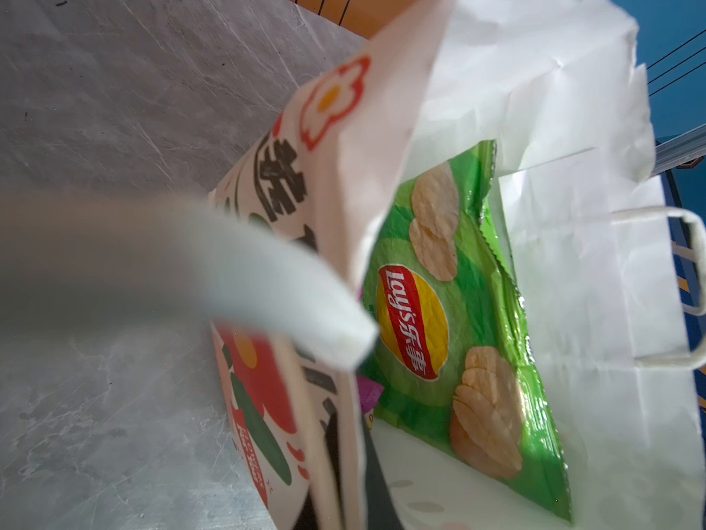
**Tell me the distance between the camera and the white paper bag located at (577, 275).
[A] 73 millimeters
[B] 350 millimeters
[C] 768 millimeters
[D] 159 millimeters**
[D]

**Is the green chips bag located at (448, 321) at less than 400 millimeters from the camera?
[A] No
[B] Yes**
[B]

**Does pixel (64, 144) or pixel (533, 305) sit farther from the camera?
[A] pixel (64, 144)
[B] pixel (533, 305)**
[A]

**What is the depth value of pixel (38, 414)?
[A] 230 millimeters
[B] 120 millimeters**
[A]

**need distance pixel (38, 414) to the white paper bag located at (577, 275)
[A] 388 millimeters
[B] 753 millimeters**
[A]

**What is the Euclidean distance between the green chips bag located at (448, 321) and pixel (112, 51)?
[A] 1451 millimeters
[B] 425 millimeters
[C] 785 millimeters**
[B]

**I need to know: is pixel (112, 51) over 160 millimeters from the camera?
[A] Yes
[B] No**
[A]

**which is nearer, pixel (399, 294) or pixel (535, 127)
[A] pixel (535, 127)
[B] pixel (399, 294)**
[A]

